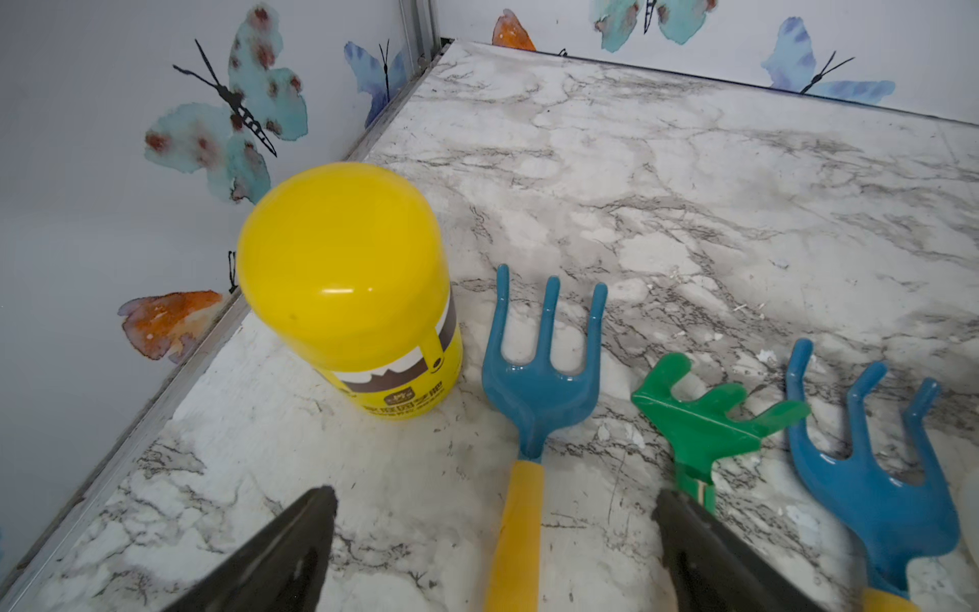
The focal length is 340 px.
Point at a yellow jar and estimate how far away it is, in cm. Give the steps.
Position in the image: (341, 256)
Edges: (299, 354), (433, 213)
Size in the image = √((433 − 299)² + (354 − 213)²) = 195 px
True size ≈ 6.8 cm
Distance from the camera = focal length × true size ÷ size in the image = 340 × 6.8 ÷ 195 = 11.9 cm
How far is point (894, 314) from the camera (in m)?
0.236
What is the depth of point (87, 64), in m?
0.191
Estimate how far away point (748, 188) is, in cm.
29.7
